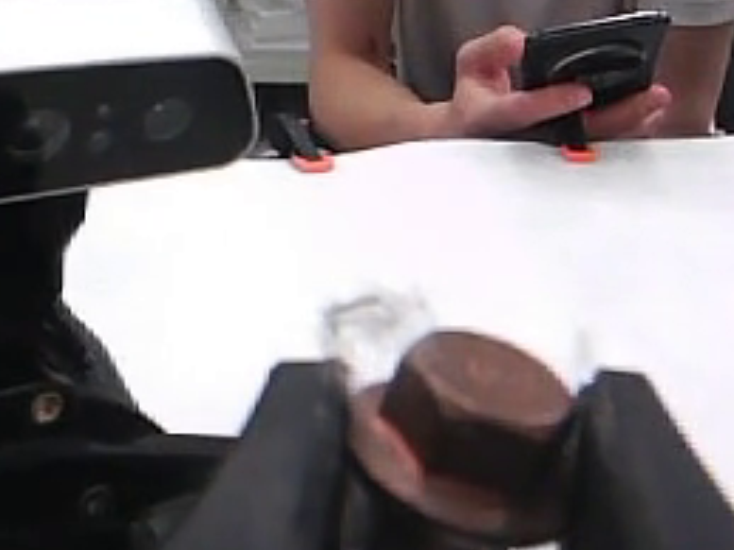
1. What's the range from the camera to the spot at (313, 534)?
89 mm.
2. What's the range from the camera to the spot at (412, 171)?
683 mm.
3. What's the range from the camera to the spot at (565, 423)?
107 mm.
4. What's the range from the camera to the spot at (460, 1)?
985 mm.
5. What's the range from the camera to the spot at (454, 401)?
105 mm.
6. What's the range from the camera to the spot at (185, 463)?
205 mm.
